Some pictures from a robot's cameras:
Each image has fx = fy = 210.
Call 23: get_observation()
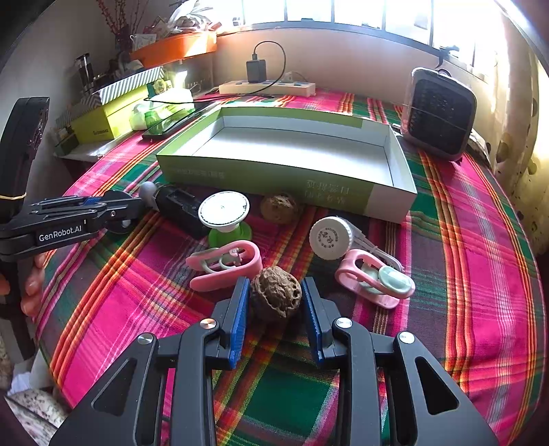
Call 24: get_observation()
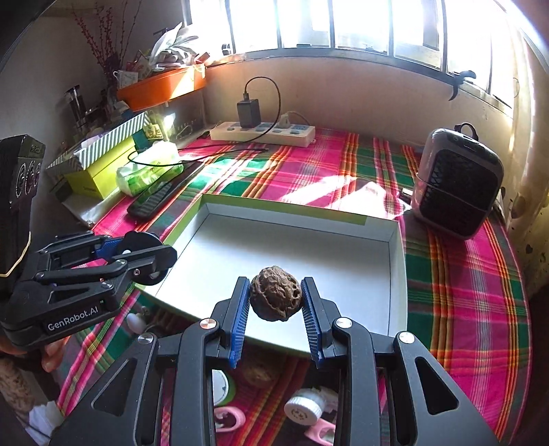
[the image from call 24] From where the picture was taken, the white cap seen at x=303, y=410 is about 102 mm away.
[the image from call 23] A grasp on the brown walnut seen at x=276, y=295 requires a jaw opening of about 27 mm.
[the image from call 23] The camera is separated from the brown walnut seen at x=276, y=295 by 101 mm.
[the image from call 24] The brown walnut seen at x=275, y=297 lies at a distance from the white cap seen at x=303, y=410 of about 89 mm.
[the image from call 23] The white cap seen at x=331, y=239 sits 126 mm from the camera.
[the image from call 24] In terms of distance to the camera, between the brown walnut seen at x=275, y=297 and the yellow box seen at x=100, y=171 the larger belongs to the yellow box.
